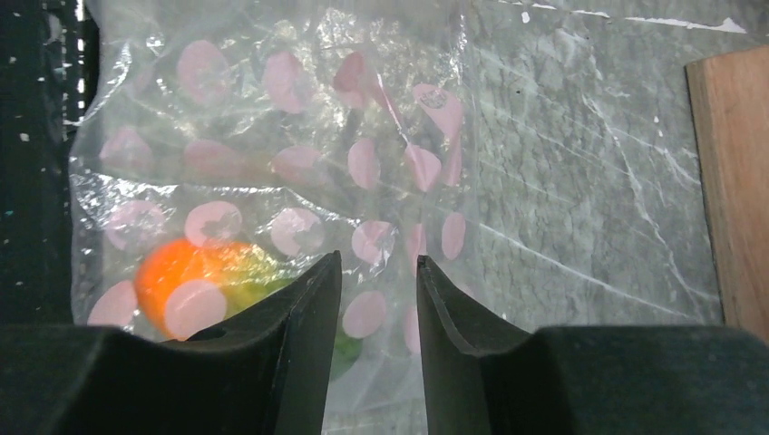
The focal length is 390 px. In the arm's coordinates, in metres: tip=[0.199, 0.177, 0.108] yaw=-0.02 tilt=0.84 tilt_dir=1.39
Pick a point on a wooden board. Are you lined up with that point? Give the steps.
Wooden board: at (730, 76)
Going straight down, the gripper lands at: (356, 238)
Gap right in the image ≈ 0.265 m
Gap up in the image ≈ 0.110 m
Image right, in the arm's axes = (cos(yaw), sin(yaw)) = (cos(-0.02), sin(-0.02)) = (1.000, -0.020)
Image up, in the arm's axes = (-sin(yaw), cos(yaw)) = (0.020, 1.000)
Move = gap right · image right + gap up · image up = 0.265 · (1.000, -0.020) + 0.110 · (0.020, 1.000) = (0.267, 0.105) m
Target = tip + move = (0.199, 0.177) + (0.267, 0.105) = (0.466, 0.282) m
Length of the move = √(0.267² + 0.105²) = 0.287 m
Lined up (within 0.02 m)? 0.287 ≥ 0.02, so no
